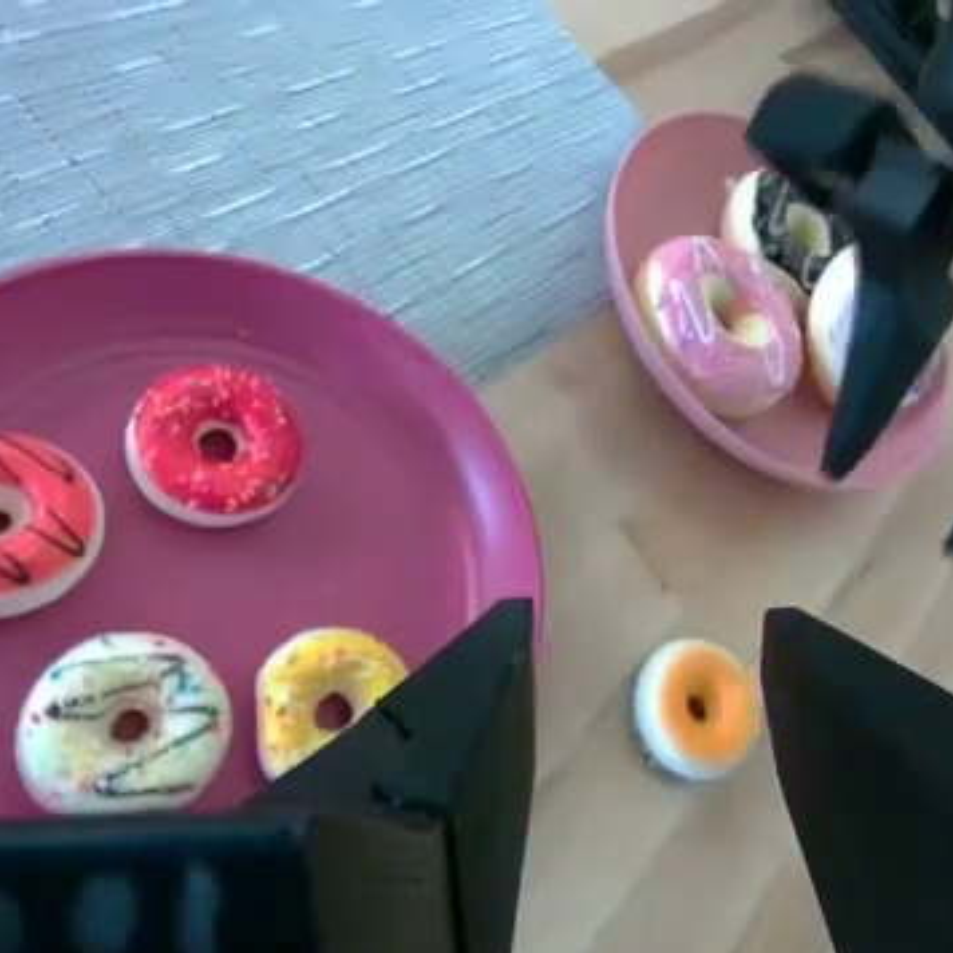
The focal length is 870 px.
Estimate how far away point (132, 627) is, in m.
0.253
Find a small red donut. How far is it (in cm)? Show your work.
Position in the image: (210, 432)
Edge pixels: (215, 365), (215, 526)
Span in the image = 526 - 365 = 161 px
Physical span: about 5.1 cm
Distance from the camera = focal length * physical span / span in the image = 870 * 5.1 / 161 = 27.6 cm
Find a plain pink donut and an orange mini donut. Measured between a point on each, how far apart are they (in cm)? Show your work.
Plain pink donut: at (740, 362), depth: about 35.9 cm
Orange mini donut: at (697, 694), depth: about 32.4 cm
Gap across the image: about 13.1 cm
Depth gap = 35.9 - 32.4 = 3.5 cm
Total distance = sqrt(gap across the image^2 + depth gap^2) = sqrt(13.1^2 + 3.5^2) = 13.6 cm
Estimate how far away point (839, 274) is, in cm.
38.9
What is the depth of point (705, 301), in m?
0.363
